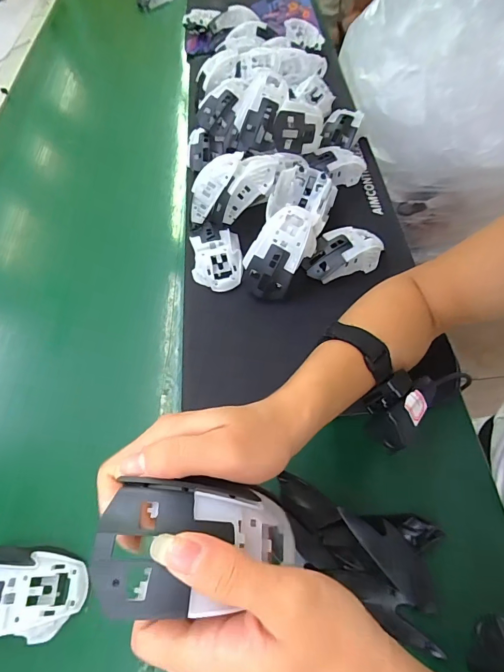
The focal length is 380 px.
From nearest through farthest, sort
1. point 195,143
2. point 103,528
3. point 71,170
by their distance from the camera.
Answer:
point 103,528 → point 195,143 → point 71,170

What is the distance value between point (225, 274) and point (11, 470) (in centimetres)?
58.3

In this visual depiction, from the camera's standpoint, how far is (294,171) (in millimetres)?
512

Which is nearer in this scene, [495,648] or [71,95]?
[495,648]

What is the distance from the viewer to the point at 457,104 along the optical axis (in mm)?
662

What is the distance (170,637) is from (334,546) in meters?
0.194

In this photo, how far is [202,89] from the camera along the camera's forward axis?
65.4cm

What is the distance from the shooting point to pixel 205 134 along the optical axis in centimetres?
59.7

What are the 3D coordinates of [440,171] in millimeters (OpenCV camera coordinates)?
(344, -301, 697)

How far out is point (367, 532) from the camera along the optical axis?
0.330m

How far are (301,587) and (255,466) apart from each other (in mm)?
60

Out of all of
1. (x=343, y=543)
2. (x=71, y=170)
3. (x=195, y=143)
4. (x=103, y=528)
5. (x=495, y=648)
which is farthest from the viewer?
(x=71, y=170)

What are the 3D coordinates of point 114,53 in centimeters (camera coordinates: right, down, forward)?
(-49.7, -102.2, 138.1)

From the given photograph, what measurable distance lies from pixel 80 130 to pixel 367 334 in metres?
1.950

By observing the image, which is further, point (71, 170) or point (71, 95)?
point (71, 170)

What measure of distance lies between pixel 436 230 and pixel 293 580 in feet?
2.713

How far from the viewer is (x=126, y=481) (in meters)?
0.195

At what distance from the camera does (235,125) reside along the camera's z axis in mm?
574

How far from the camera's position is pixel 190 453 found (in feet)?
0.655

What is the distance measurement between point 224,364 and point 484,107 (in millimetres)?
641

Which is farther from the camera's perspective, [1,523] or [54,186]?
[54,186]

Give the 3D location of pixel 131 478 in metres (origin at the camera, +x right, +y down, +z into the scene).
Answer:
(-0.062, 0.073, 0.196)

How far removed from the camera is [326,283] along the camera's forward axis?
1.605ft
